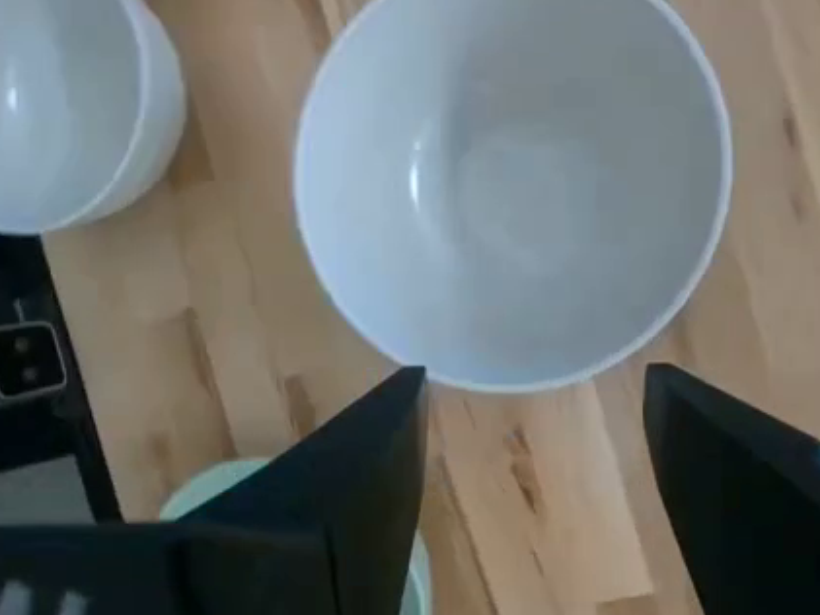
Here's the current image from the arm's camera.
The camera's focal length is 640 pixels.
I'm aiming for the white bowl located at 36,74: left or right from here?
Left
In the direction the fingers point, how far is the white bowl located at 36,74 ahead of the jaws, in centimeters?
28.8 cm
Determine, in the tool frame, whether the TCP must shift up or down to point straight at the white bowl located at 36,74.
Up
